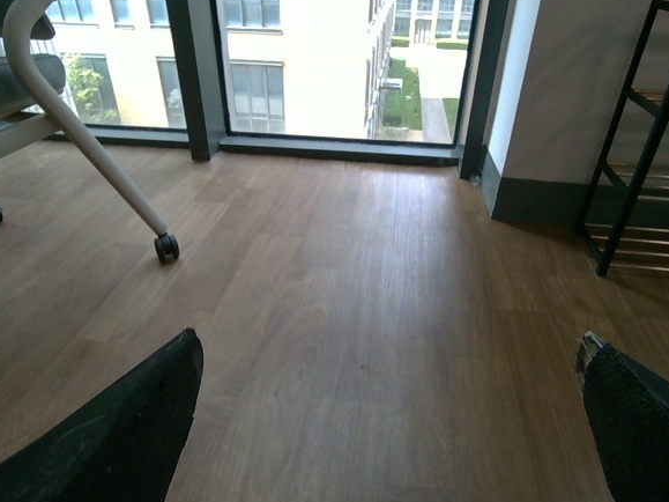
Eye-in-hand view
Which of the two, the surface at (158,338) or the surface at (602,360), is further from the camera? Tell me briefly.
The surface at (158,338) is the farther one.
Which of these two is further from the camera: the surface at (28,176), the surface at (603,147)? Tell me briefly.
The surface at (28,176) is the farther one.
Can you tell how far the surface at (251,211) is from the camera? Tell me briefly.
Approximately 117.2 centimeters.
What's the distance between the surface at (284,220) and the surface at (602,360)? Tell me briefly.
About 105.9 centimeters.
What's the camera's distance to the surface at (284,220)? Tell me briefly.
It's about 112.9 centimeters away.
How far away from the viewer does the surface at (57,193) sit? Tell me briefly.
The camera is 125.6 centimeters from the surface at (57,193).
